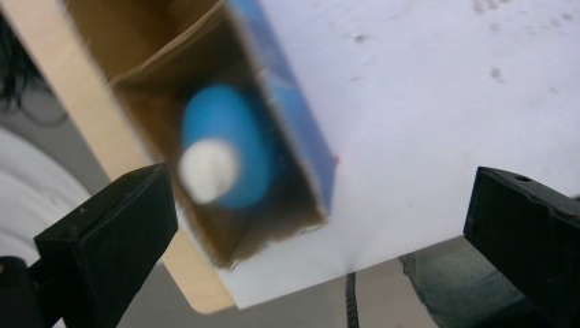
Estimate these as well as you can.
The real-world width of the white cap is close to 34 millimetres.
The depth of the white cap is 159 millimetres.
